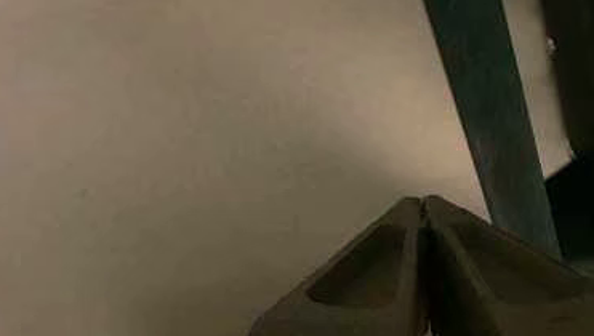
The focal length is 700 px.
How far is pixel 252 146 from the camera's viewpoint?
26.9 centimetres

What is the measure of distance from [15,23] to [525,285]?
0.645 feet

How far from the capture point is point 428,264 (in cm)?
12.3

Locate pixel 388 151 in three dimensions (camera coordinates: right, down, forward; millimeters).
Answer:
(37, -7, 272)

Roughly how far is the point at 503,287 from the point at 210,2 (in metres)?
0.16

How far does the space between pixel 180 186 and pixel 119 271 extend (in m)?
0.06

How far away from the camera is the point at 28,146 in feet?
0.88

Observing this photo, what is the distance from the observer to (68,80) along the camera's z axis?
249 millimetres

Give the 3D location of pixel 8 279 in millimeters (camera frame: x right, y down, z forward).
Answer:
(-120, 46, 313)

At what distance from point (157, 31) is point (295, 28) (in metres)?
0.05

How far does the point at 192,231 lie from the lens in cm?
29.7

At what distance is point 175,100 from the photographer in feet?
0.83

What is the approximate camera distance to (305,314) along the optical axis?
0.09 metres

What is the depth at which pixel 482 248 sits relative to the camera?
0.11 m

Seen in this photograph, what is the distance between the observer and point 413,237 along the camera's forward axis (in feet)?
0.38

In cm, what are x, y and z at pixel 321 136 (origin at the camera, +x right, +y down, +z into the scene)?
(1.0, -1.2, 26.6)
